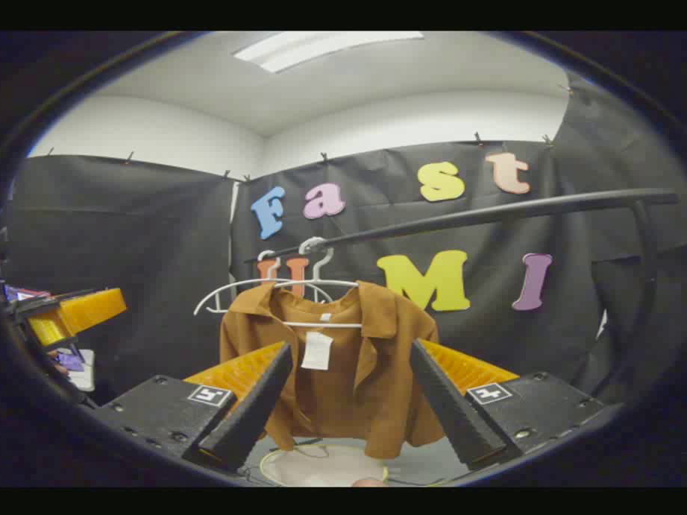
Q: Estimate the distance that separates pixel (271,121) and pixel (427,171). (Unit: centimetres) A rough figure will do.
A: around 183 cm
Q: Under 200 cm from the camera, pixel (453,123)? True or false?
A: true
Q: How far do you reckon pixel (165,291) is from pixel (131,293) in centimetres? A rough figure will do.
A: around 21 cm
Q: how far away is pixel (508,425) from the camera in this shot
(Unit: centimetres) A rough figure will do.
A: around 5 cm
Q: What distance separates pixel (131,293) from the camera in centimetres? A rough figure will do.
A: around 91 cm
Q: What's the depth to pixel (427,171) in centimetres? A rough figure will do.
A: around 120 cm
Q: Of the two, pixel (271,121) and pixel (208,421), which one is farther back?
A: pixel (271,121)
